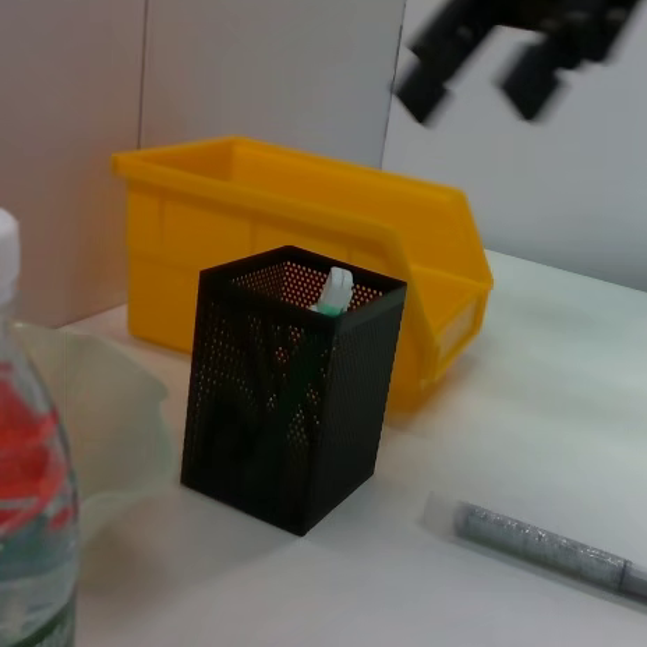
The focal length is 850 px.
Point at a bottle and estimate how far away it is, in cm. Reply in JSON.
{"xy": [38, 494], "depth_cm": 20.7}
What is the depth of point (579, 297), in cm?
81.2
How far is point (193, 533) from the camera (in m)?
0.382
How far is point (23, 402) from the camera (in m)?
0.203
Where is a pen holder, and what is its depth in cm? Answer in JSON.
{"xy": [289, 382], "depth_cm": 37.2}
